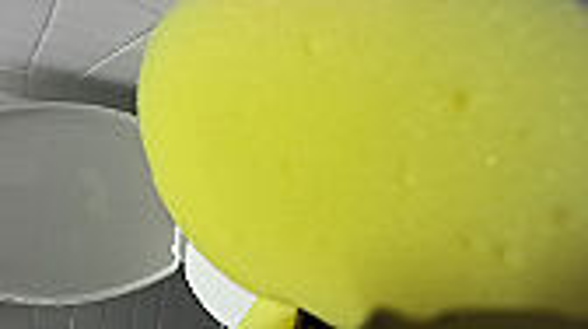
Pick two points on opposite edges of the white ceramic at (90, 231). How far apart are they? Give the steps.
Actual size ≈ 37.8 cm
Endpoints: (90, 106), (90, 299)
Apparent size = 299 − 106 = 193 px
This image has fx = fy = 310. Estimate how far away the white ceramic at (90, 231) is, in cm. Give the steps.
Distance = focal length × actual size / apparent size = 310 × 37.8 / 193 = 60.7 cm
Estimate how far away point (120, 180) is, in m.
0.660
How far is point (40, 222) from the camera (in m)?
0.578
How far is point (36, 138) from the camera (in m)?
0.570
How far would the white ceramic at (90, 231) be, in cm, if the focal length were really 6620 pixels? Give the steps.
Distance = focal length × actual size / apparent size = 6620 × 37.8 / 193 = 1296.6 cm
